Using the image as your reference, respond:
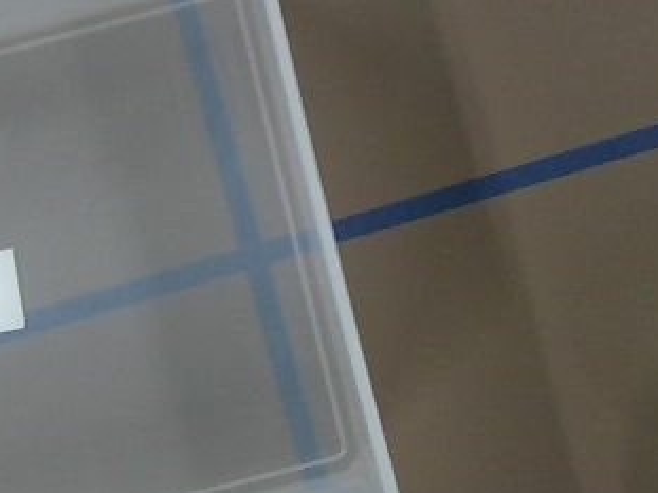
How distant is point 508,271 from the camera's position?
0.43m

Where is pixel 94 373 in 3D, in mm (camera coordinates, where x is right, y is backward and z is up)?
(-102, -426, -55)

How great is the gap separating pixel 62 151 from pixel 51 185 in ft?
0.05

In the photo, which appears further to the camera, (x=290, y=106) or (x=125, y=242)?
(x=125, y=242)

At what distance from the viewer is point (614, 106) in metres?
0.43

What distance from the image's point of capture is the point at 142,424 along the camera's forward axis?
425 millimetres

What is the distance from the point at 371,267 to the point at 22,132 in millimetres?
165

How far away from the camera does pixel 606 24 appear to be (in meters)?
0.43

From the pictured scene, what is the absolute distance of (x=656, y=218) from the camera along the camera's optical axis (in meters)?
0.43

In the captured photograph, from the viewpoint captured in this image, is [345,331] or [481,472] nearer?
[345,331]

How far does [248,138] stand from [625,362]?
189 mm

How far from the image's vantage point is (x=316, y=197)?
1.094 ft

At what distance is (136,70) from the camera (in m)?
0.43

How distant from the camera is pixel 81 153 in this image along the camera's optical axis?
433mm

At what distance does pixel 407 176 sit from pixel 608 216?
0.09 m

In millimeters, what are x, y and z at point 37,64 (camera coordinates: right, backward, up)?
(-130, -435, 81)

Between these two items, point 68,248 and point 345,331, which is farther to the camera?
point 68,248

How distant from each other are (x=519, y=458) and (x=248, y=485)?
0.12 meters

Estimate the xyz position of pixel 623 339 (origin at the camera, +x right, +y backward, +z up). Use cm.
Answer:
(12.6, -42.5, -4.0)

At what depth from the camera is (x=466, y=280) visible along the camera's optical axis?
0.43 metres

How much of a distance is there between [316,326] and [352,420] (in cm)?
4.3
